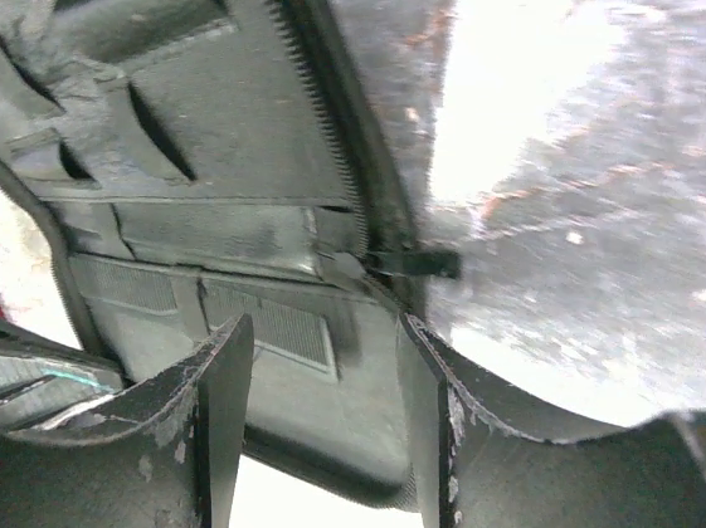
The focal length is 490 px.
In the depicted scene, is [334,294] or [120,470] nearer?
[120,470]

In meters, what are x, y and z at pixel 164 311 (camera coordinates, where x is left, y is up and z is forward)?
(0.093, -0.023, 0.239)

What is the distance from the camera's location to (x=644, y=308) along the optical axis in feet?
0.400

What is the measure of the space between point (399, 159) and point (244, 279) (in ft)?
0.281

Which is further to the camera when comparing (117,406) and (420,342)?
(420,342)

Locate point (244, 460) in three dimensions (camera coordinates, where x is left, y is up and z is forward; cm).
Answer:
(5.7, -10.3, 25.7)

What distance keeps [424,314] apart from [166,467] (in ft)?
0.332

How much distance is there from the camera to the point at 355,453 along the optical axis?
202 millimetres

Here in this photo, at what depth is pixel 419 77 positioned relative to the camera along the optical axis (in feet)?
0.430

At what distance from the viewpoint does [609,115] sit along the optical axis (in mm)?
111

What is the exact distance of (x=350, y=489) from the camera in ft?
0.675

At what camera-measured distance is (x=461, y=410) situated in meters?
0.083

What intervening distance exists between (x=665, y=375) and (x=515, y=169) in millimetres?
63

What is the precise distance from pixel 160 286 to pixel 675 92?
0.685 ft

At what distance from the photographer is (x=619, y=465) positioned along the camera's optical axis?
0.145 ft

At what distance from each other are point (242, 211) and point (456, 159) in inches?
3.23

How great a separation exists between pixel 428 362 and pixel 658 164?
6.7cm

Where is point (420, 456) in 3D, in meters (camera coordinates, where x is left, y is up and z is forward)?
(-0.016, -0.046, 0.118)

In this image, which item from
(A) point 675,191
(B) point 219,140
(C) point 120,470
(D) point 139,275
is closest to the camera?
(C) point 120,470

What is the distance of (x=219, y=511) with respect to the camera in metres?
0.103

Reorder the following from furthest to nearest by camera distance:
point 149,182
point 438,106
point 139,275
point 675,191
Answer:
point 139,275 → point 149,182 → point 438,106 → point 675,191

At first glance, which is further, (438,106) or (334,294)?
(334,294)

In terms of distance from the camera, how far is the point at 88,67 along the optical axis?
16.6 centimetres
